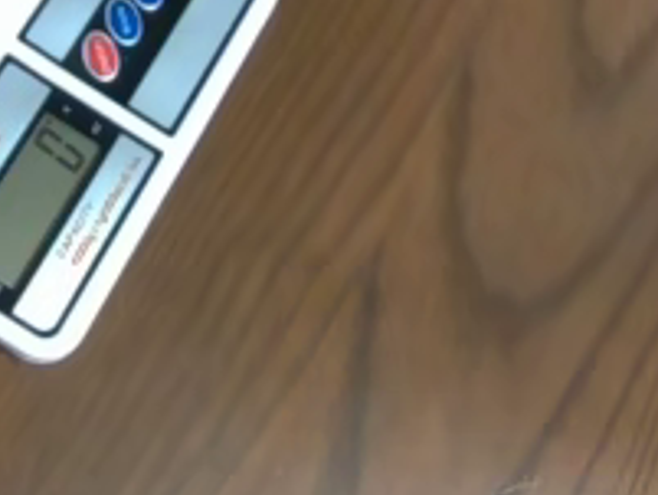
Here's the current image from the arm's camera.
Operator: How far away from the viewer does the surface at 482,227 sit, in mm? Leave out the unit.
Robot: 364
Operator: How far is the surface at 600,260 from me, looking through this camera, in mm? Leave out the unit.
Robot: 375
Operator: Depth to the surface at 34,1, please. I need it in mm. Leave out the unit.
Robot: 312
Operator: the depth at the surface at 299,152, in mm? Leave out the unit.
Robot: 351
Operator: From this vantage point, how far off is the surface at 40,31, in mm? Leave out the unit.
Robot: 311
